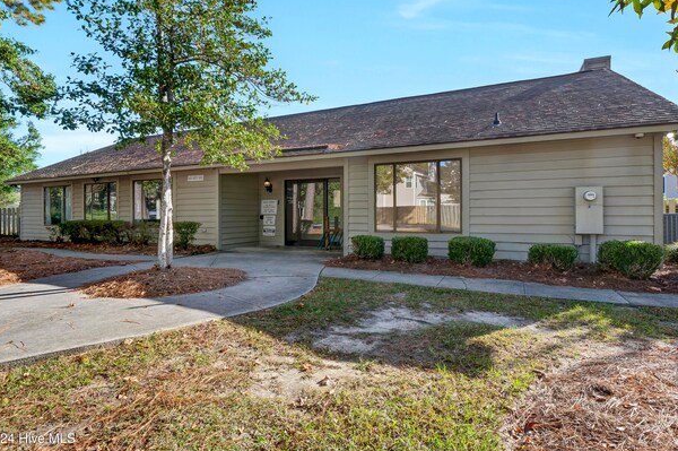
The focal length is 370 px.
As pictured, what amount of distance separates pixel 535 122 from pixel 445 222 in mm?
2801

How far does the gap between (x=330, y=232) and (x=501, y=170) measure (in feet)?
17.6

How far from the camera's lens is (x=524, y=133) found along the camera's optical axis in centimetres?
735

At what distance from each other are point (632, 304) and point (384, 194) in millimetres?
5345

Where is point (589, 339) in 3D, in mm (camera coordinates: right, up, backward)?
(2545, -1159, -3782)

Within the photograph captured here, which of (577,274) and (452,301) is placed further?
(577,274)

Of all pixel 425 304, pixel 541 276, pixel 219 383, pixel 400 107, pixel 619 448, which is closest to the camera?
pixel 619 448

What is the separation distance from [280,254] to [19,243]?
1111cm

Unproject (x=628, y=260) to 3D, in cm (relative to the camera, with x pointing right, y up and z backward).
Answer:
(496, -60, -634)

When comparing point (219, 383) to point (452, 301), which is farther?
point (452, 301)

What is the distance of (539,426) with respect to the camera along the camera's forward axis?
2224mm

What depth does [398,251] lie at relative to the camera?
8.17m

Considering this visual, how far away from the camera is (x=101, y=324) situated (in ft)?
13.0

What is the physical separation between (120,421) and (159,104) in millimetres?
4501

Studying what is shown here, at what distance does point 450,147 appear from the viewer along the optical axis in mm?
8120

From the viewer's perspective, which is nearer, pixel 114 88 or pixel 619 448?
pixel 619 448

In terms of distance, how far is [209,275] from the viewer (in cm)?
640

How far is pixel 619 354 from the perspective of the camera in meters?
3.35

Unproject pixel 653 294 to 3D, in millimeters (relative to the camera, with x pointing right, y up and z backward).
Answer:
(4856, -1061, -5734)

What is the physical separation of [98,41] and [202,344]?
4.97 m

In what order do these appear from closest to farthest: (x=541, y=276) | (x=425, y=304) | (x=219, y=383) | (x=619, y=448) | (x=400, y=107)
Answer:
(x=619, y=448)
(x=219, y=383)
(x=425, y=304)
(x=541, y=276)
(x=400, y=107)

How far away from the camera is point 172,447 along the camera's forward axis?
2.03 m

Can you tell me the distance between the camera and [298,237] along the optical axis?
12.4 m
